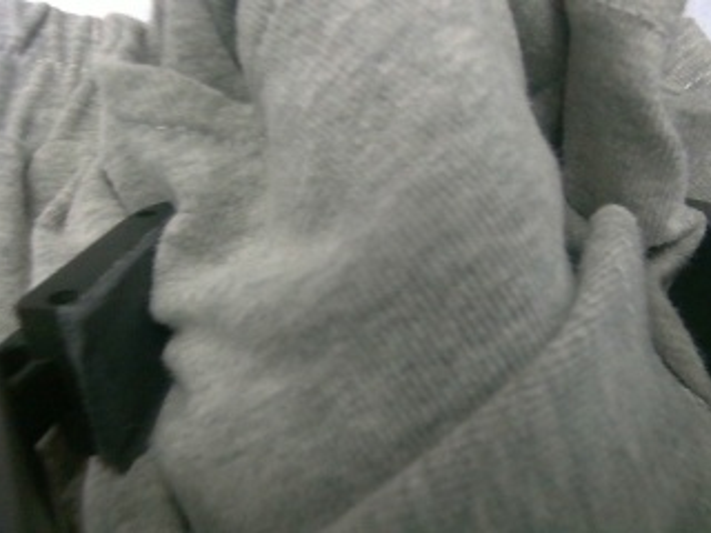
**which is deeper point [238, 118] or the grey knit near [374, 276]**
point [238, 118]

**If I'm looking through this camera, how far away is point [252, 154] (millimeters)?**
about 76 millimeters

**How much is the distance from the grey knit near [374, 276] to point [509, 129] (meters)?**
about 0.022 meters

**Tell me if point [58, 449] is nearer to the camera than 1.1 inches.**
no

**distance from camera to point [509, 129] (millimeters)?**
about 51 millimeters

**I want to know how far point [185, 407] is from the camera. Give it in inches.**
about 2.6 inches

